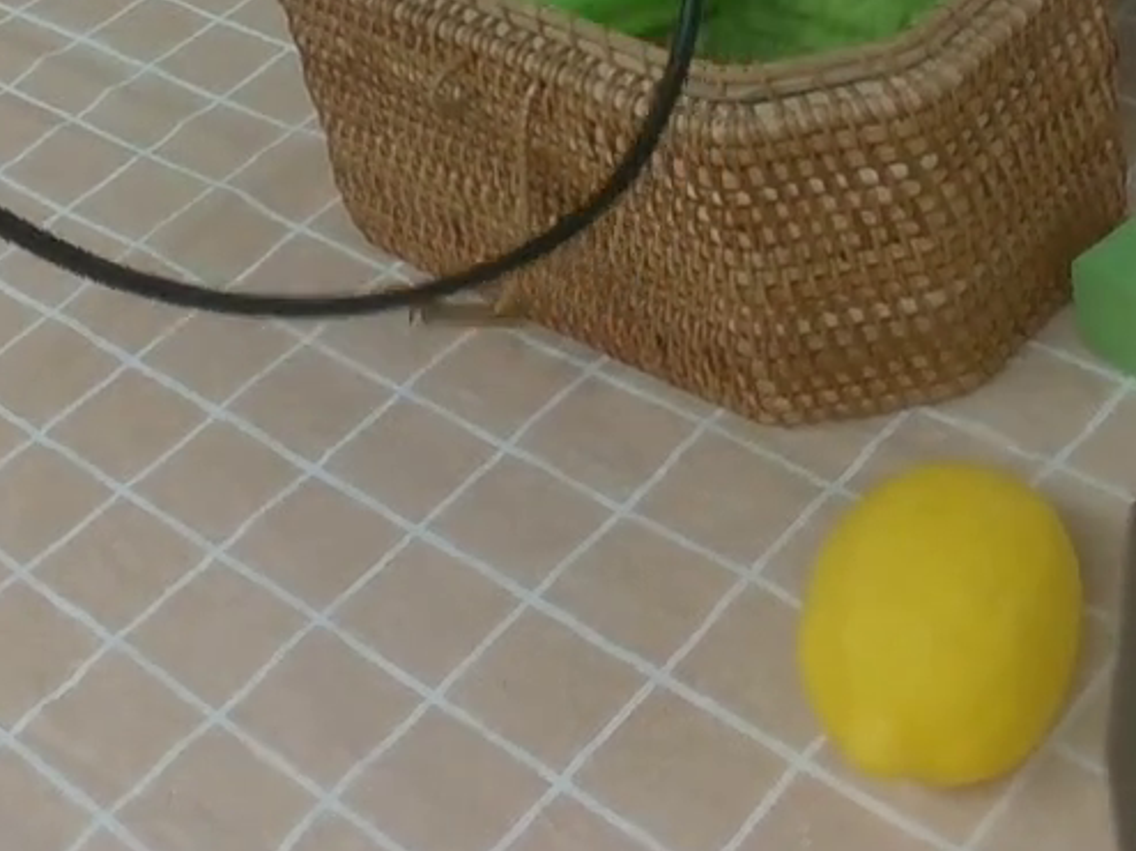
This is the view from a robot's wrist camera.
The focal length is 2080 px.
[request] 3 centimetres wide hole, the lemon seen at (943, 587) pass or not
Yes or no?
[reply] No.
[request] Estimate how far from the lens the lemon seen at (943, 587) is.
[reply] 494 millimetres.
